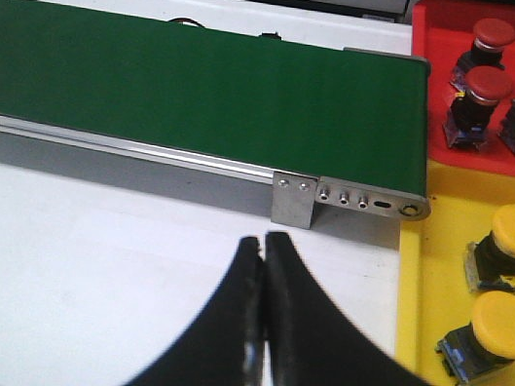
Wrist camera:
Operator: Does the left side of the frame lie nearer to the yellow tray @ column 436, row 300 than the right side does? Format: JSON
Robot: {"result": "no"}
Operator: Should someone behind the camera, looking the same way, grab the yellow tray @ column 436, row 300 with their left or right hand to avoid reaching across their body? Format: JSON
Robot: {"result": "right"}
Operator: For the longest reach from an image edge to the red button @ column 493, row 32, should the arm enter from the left or right edge? Format: JSON
Robot: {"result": "left"}
Operator: Does the red button @ column 493, row 32 appear somewhere other than right of the photo's centre? Format: JSON
Robot: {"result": "no"}
